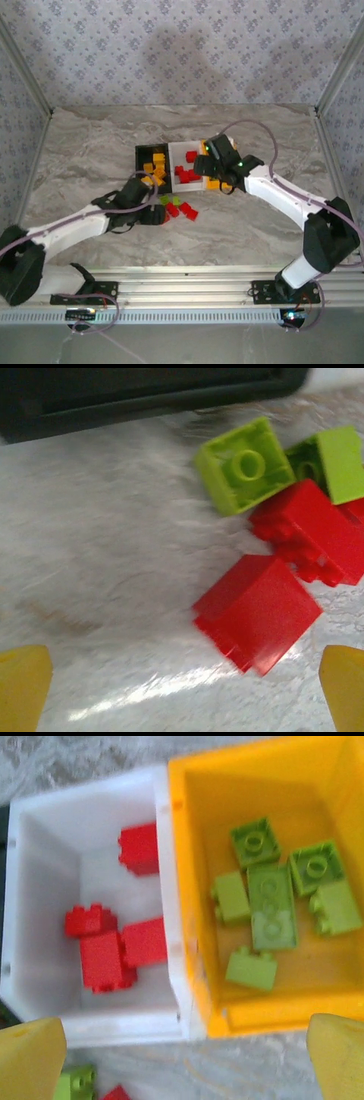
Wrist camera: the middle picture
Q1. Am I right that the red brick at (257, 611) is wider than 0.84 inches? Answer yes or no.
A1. yes

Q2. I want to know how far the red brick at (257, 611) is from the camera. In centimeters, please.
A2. Estimated at 11.6 centimeters.

